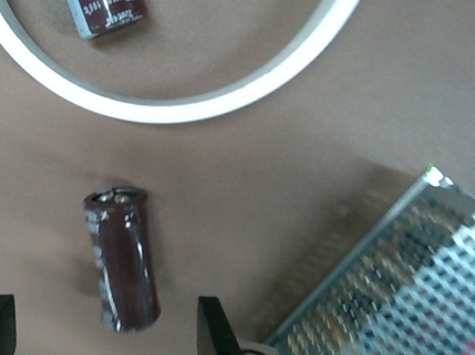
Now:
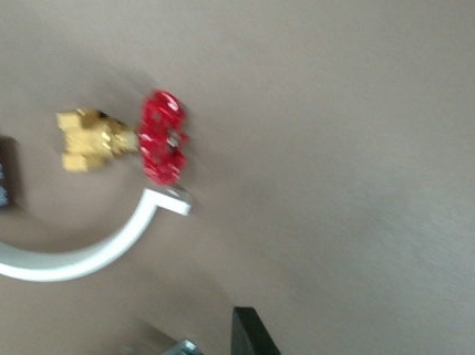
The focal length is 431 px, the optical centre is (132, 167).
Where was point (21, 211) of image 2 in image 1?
[148, 33]
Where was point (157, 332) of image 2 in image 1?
[383, 170]
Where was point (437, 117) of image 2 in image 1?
out of view
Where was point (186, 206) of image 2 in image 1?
out of view
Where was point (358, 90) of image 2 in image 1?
out of view
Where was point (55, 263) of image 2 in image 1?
[227, 89]
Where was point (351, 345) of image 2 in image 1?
out of view
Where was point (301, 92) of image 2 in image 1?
out of view
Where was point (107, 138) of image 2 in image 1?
out of view
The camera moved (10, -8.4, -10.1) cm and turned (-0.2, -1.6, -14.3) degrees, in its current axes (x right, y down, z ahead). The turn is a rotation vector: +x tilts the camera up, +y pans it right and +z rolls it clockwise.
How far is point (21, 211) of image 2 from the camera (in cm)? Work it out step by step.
Same point in image 1: (148, 33)
Lens distortion: small
Without the rotation = (148, 33) rotated by (0.2, 1.6, 14.3) degrees = (193, 41)
Parallax in x = 193 - 21 = 172 px
Pixels from centre = 193 - 132 = 61 px
Depth = (focal length * move right - pixels from centre * move ahead) / parallax = (431 * 10 - 61 * (-10.1)) / 172 = (4310 - (-616.1)) / 172 = 4926.1 / 172 = 28.6 cm
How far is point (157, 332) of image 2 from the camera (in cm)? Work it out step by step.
Same point in image 1: (383, 170)
Lens distortion: small
Without the rotation = (383, 170) rotated by (0.2, 1.6, 14.3) degrees = (391, 233)
Parallax in x = 391 - 157 = 234 px
Pixels from centre = 391 - 132 = 259 px
Depth = (focal length * move right - pixels from centre * move ahead) / parallax = (431 * 10 - 259 * (-10.1)) / 234 = (4310 - (-2615.9)) / 234 = 6925.9 / 234 = 29.6 cm
